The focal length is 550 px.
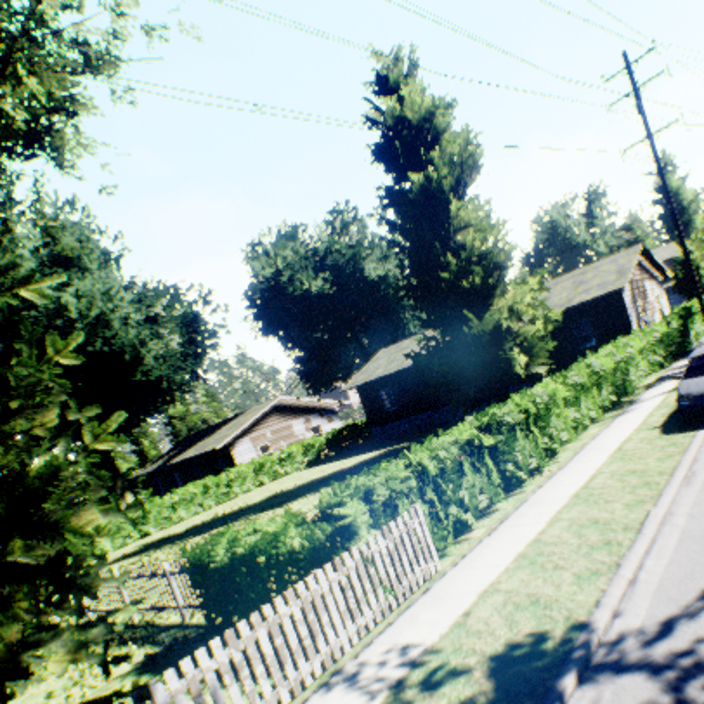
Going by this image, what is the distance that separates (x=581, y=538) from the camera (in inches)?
326

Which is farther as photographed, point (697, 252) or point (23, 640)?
point (697, 252)

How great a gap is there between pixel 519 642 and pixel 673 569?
233cm

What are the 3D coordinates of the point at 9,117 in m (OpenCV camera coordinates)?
(-9.95, -6.79, 18.77)

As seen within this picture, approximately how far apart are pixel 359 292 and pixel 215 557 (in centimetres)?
4566

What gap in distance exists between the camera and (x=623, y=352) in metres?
21.1

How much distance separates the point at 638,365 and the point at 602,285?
7945mm

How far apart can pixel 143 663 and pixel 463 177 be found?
1073 inches

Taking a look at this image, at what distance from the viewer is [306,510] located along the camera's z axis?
21597 millimetres

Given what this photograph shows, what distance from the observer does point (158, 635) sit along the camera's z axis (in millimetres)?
12003

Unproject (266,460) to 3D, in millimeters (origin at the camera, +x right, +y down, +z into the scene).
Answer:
(-5859, 7651, 39121)

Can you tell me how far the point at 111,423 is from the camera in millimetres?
5427

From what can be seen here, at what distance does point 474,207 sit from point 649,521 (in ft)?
79.7

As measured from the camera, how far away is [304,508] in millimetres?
22187

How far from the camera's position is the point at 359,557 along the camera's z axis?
825 cm

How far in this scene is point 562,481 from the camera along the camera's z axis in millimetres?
12041

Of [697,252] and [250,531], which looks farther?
[697,252]

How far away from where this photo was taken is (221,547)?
404 inches

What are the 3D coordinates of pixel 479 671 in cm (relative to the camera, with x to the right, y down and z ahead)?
(140, 353, 565)

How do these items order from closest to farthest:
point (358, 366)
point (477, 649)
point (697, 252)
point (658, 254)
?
point (477, 649) < point (697, 252) < point (358, 366) < point (658, 254)

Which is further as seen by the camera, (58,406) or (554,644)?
(58,406)

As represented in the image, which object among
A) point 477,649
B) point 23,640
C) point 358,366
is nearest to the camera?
point 23,640

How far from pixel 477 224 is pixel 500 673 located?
27.2 m
